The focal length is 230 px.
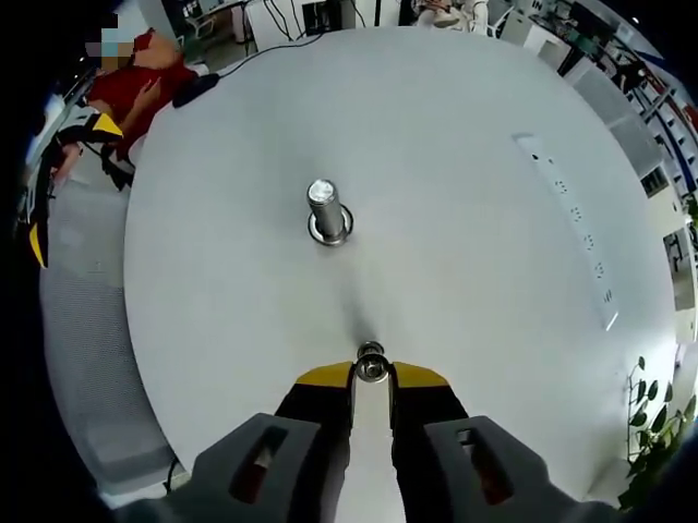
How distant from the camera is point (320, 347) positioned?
173mm

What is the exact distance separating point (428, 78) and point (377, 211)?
0.258m

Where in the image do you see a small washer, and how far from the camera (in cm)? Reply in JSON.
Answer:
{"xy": [373, 368], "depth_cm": 12.5}

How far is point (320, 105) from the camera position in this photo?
0.237 meters

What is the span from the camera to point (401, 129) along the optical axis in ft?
0.737

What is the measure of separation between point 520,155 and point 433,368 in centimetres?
27.5

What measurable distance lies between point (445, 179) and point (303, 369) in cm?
21.7

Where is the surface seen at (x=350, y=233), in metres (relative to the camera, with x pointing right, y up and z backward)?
(-0.008, 0.026, -0.194)

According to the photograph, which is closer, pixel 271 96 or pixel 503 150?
pixel 503 150

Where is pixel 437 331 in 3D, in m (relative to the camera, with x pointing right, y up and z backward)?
(0.063, -0.054, -0.174)

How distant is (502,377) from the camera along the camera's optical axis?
16.3cm

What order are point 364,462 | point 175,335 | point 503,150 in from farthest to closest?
point 503,150 → point 175,335 → point 364,462

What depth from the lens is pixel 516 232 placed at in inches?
7.67

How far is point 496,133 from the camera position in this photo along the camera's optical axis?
22.9 centimetres

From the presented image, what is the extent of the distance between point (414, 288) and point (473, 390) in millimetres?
107

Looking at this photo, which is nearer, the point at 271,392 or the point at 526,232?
the point at 271,392

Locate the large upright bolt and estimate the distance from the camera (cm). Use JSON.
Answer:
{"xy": [324, 210], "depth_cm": 13.6}

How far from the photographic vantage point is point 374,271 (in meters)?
0.186

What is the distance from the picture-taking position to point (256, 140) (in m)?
0.225
